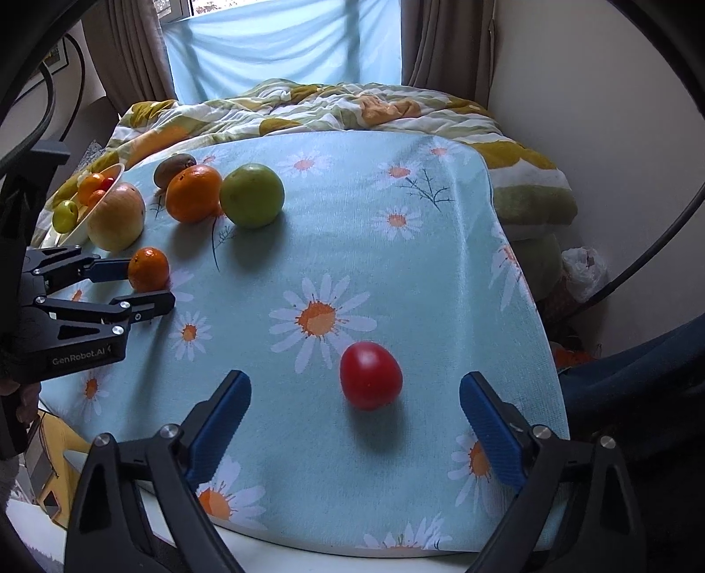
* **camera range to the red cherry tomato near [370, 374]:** 5 inches
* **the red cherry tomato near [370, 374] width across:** 1 inch
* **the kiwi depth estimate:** 9 inches
